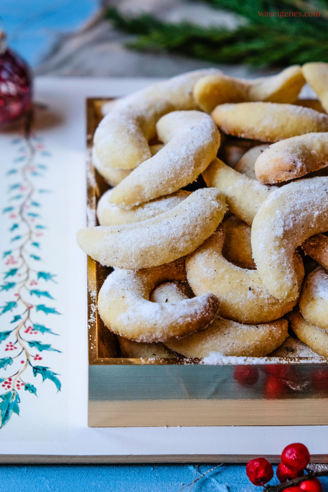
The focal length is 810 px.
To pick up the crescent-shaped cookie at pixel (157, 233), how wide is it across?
About 19 millimetres

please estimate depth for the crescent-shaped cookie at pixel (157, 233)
About 333 millimetres

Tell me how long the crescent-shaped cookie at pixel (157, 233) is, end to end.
About 60 millimetres

